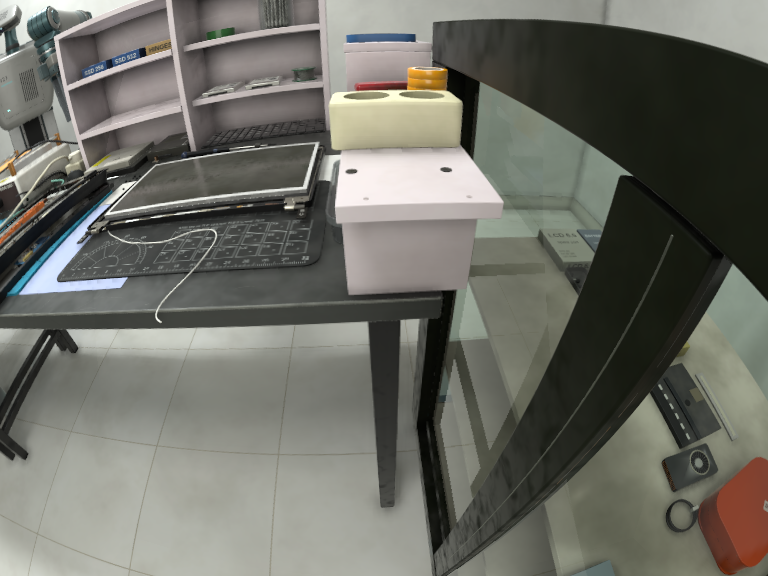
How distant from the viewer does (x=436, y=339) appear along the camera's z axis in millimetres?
679

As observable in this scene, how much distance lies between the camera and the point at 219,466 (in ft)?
2.910

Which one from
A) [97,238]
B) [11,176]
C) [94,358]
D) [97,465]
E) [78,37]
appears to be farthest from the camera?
[94,358]

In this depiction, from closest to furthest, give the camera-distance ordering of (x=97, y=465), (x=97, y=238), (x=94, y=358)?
(x=97, y=238) < (x=97, y=465) < (x=94, y=358)

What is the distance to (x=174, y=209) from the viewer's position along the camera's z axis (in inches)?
17.12

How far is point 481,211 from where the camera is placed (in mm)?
212

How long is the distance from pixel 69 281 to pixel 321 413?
0.830m

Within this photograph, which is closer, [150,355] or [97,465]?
[97,465]

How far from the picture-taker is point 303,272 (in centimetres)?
33.0

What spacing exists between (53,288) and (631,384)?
53.5cm

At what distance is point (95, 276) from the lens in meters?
0.329

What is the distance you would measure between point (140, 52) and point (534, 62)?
0.775 m

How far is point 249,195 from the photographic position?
444mm

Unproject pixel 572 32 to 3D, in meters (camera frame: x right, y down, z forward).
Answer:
(0.090, -0.121, 0.130)

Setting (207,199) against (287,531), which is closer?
(207,199)

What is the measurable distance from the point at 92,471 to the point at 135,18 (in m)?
1.269

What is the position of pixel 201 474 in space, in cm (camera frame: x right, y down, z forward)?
(-51.5, 52.6, 86.1)

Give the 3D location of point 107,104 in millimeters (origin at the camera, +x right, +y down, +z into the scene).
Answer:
(-678, -450, 647)

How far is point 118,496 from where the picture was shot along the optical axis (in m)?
0.763

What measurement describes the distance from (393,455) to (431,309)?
40.0cm

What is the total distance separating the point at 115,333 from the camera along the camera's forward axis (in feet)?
4.173

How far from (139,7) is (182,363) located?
1.113m

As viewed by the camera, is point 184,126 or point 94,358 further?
point 94,358
